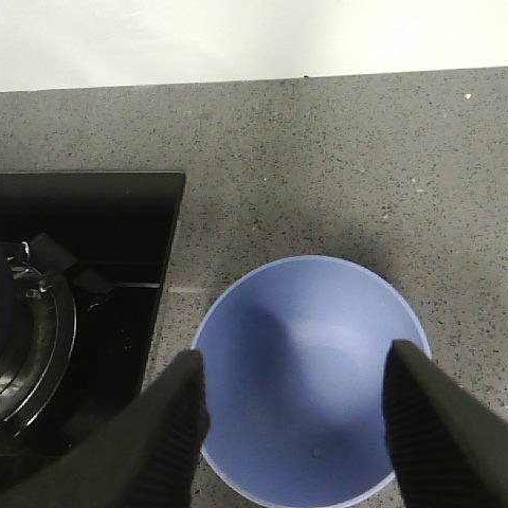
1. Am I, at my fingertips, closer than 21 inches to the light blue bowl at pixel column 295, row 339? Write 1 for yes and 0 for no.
1
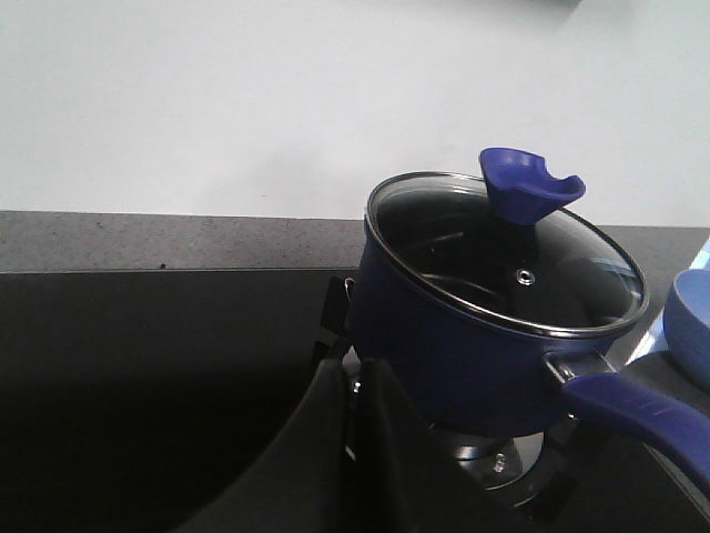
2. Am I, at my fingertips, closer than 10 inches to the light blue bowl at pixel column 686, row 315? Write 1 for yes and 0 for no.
0
